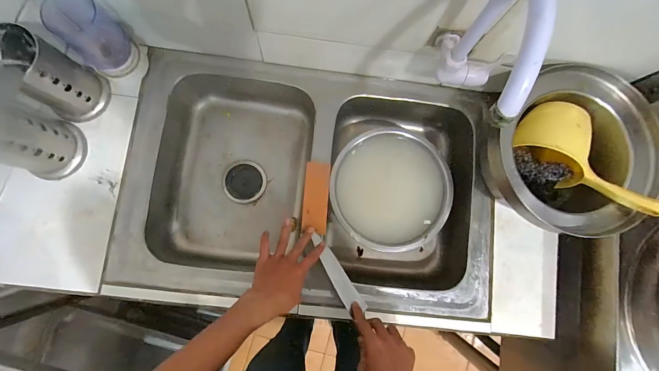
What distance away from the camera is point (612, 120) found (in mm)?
576

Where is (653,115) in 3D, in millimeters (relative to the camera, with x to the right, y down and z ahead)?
(588, -126, 567)

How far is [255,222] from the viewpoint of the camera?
772 mm

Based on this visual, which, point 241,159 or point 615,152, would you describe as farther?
point 241,159

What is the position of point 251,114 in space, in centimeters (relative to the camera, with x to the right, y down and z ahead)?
(-19.9, -18.2, 79.6)

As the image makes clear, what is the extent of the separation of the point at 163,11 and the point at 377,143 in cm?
48.4

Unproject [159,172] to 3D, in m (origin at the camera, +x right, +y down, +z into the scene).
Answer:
(-0.361, -0.027, 0.661)

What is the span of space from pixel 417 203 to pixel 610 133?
0.38 m

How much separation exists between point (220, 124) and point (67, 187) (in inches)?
13.03

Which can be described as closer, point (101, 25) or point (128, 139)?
point (101, 25)

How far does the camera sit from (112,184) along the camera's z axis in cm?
61.8

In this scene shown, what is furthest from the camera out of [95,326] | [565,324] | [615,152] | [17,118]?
[95,326]

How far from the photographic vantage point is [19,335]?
0.72 meters

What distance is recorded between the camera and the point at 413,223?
2.389 feet

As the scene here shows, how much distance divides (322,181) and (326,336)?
2.769ft

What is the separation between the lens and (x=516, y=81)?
285 mm

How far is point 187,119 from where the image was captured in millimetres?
737

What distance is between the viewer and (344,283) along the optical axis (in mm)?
609

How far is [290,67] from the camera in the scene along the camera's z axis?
0.69m

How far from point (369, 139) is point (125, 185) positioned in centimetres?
51.9

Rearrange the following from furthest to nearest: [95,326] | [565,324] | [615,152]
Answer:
[95,326] → [565,324] → [615,152]

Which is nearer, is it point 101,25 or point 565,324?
point 101,25

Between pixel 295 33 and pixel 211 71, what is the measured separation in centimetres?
19.6
